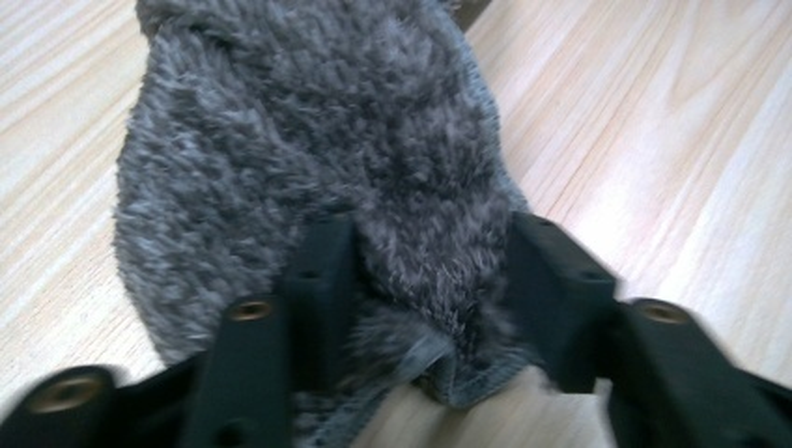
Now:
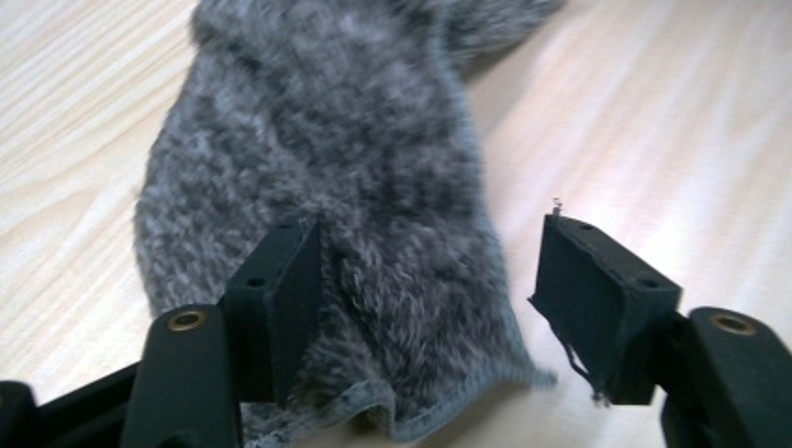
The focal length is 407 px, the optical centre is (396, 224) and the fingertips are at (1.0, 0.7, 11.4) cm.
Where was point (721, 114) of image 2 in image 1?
[661, 84]
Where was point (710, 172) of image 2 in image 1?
[647, 148]
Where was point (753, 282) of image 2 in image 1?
[687, 266]
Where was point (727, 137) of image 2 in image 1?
[666, 108]
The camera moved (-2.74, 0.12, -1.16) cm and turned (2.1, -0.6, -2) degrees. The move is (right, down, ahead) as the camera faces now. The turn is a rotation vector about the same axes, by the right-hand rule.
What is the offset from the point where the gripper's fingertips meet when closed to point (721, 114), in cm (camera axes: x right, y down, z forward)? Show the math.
Same point in image 1: (661, 84)
Lens distortion: small
With the camera's turn undone = (661, 84) rotated by (-2.1, 0.6, 2) degrees = (668, 109)
Shift in x = 668 - 721 = -53 px
Pixels from centre = 668 - 396 = 272 px
Depth = (focal length · move right - pixels from centre · move ahead) / shift = (407 · (-2.74) - 272 · (-1.16)) / (-53) = (-1115.18 - (-315.52)) / (-53) = -799.66 / (-53) = 15.1 cm
Right of the camera ≈ 12.2 cm
Down from the camera ≈ -4.2 cm
Offset = (right, down, depth) - fingertips = (12.2, -4.2, 15.1) - (1.0, 0.7, 11.4) = (11.2, -4.9, 3.7) cm
If I closed now, would that point be between the fingertips? no
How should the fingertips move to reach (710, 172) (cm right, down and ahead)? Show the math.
Same point in image 1: (647, 148)
Lens distortion: small
With the camera's turn undone = (647, 148) rotated by (-2.1, 0.6, 2) degrees = (654, 172)
Shift in x = 654 - 710 = -56 px
Pixels from centre = 654 - 396 = 258 px
Depth = (focal length · move right - pixels from centre · move ahead) / shift = (407 · (-2.74) - 258 · (-1.16)) / (-56) = (-1115.18 - (-299.28)) / (-56) = -815.9 / (-56) = 14.6 cm
Right of the camera ≈ 11.4 cm
Down from the camera ≈ -1.9 cm
Offset = (right, down, depth) - fingertips = (11.4, -1.9, 14.6) - (1.0, 0.7, 11.4) = (10.4, -2.6, 3.2) cm
If I closed now, would that point be between the fingertips? no
